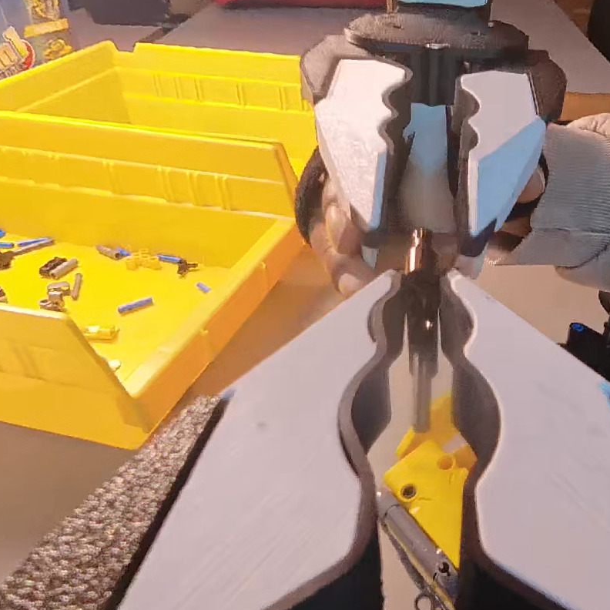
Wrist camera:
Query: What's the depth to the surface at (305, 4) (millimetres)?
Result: The camera is 1045 mm from the surface at (305, 4).
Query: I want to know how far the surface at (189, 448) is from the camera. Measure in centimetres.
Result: The depth is 9.0 cm.
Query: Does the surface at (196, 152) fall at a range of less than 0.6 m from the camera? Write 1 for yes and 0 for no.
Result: 1
